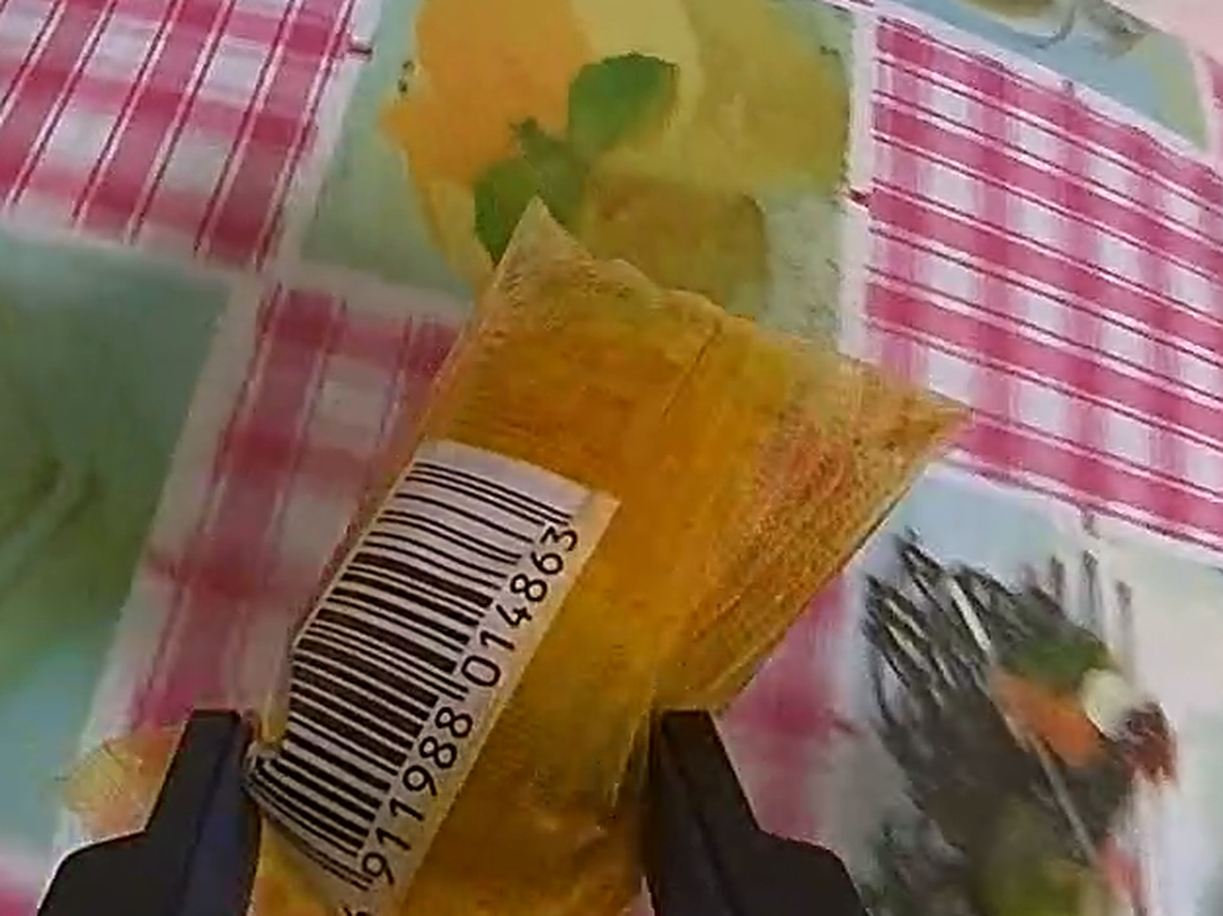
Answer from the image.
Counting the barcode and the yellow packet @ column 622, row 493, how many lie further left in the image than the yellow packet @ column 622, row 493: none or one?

One.

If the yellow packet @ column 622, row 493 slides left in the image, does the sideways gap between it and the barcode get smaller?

Yes.

